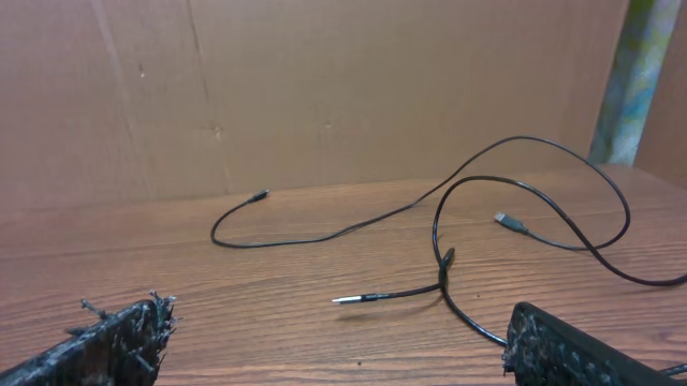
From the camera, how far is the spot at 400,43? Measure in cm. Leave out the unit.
55.0
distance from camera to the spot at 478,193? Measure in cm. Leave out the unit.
57.2
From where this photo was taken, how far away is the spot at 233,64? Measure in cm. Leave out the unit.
55.9
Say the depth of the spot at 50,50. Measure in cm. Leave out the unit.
54.5
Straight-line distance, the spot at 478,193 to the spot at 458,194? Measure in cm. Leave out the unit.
3.2
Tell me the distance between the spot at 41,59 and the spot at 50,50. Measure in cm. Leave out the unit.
2.3
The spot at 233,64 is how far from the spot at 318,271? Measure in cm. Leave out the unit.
36.3
